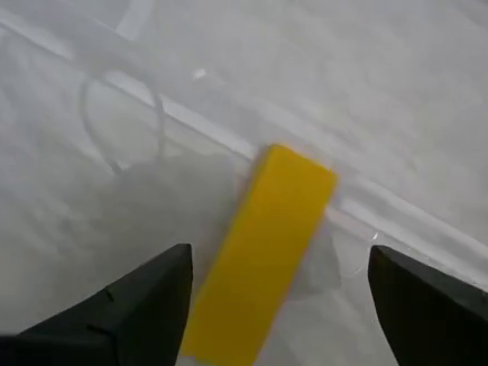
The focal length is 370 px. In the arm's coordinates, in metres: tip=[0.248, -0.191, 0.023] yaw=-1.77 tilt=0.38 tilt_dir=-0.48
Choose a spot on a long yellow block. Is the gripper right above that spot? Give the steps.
Long yellow block: pixel (255, 266)
Where the gripper would land: (274, 254)
Gap right in the picture ≈ -0.006 m
Gap up in the picture ≈ -0.003 m
Picture right, in the arm's axes = (cos(yaw), sin(yaw)) = (cos(-1.77), sin(-1.77)) = (-0.198, -0.980)
Picture up, in the arm's axes = (-sin(yaw), cos(yaw)) = (0.980, -0.198)
Move = gap right · picture right + gap up · picture up = -0.006 · (-0.198, -0.980) + (-0.003) · (0.980, -0.198) = (-0.002, 0.006) m
Target = tip + move = (0.248, -0.191) + (-0.002, 0.006) = (0.246, -0.185) m
Distance to move = √((-0.002)² + 0.006²) = 0.006 m
Lined up (within 0.02 m)? 0.006 < 0.02, so yes
